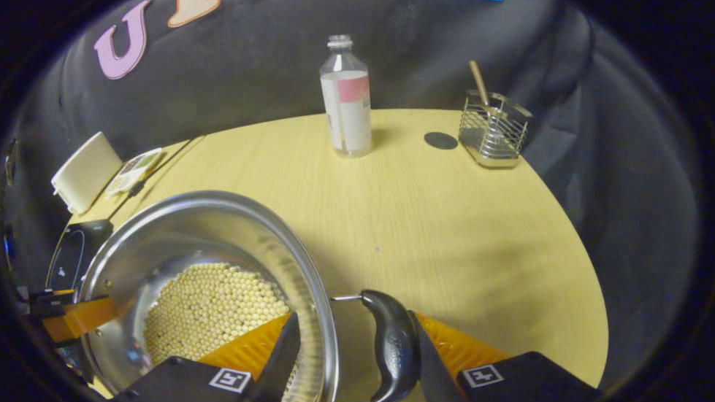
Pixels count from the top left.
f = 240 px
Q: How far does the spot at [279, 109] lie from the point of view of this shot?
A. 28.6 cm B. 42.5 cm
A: B.
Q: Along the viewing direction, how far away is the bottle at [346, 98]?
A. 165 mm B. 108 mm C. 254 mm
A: C.
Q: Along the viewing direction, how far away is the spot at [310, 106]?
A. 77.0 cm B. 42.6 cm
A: B.
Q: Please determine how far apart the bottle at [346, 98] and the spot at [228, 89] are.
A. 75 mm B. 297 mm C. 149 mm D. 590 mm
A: B.
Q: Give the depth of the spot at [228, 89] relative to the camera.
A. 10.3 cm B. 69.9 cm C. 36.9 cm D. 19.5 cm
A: C.
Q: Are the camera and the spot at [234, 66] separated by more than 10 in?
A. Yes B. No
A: A.
